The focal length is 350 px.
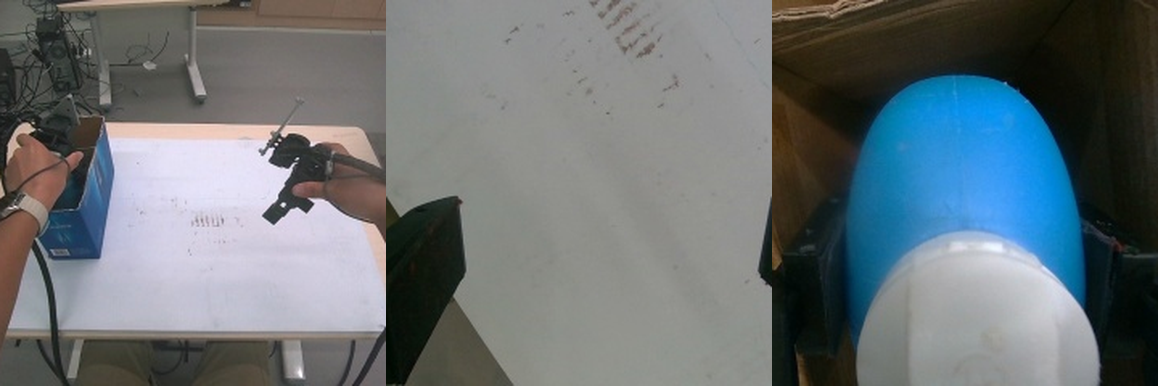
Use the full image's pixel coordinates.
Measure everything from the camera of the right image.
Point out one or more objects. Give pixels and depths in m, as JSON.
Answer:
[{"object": "white cap", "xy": [975, 320], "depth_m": 0.054}, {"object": "blue bottle", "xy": [964, 169], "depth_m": 0.075}]

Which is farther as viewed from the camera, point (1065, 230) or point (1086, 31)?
point (1086, 31)

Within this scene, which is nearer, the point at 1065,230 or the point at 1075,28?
the point at 1065,230

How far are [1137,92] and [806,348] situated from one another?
0.300ft

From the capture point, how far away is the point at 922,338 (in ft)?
0.17

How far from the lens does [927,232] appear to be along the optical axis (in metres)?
0.07

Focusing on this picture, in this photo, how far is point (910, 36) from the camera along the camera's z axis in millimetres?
99

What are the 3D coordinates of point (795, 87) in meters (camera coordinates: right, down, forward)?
(-0.054, -0.034, 0.105)

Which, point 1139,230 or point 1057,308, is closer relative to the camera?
point 1057,308

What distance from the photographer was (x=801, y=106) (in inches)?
4.29

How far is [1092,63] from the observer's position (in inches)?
4.06

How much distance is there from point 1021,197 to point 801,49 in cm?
6.9

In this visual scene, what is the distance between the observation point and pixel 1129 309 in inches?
2.97

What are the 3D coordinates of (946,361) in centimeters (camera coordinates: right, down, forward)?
(-0.3, 2.5, 5.2)

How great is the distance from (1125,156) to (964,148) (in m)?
0.04

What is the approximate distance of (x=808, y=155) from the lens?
0.350ft

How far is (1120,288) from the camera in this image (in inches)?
2.91
